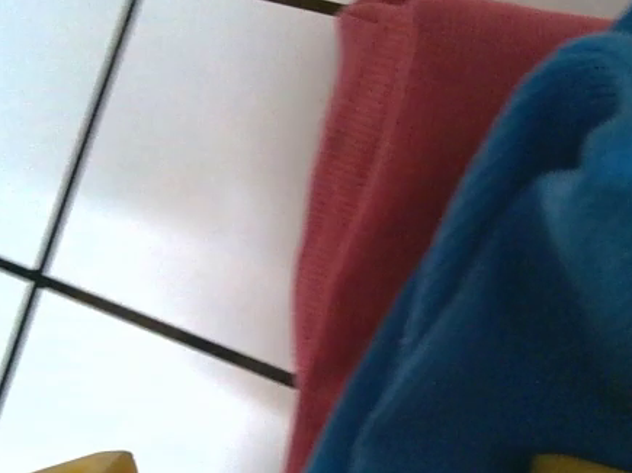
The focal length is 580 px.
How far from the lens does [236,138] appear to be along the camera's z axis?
16.4 cm

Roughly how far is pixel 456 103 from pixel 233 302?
0.262 feet

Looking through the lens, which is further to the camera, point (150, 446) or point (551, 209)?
point (150, 446)

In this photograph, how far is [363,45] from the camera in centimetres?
14.4

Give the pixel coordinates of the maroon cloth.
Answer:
(382, 140)

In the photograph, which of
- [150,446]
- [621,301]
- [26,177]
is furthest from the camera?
[26,177]

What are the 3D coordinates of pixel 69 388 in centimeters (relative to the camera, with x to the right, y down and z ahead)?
(-7.2, 4.4, 16.5)

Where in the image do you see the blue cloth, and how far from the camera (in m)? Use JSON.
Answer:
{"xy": [616, 286], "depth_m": 0.065}

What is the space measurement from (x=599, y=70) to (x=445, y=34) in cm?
5.1

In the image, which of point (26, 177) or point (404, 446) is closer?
point (404, 446)

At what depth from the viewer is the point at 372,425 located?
8.1 centimetres

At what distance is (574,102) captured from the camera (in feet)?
0.232

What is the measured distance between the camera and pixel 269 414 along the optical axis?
151mm

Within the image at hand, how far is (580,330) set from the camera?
0.239ft

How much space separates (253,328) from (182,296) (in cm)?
2.3

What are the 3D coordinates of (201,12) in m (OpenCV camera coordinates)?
(-0.033, -0.065, 0.172)

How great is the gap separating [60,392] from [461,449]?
131mm

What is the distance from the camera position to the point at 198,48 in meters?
0.170

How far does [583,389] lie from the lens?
7.3 centimetres
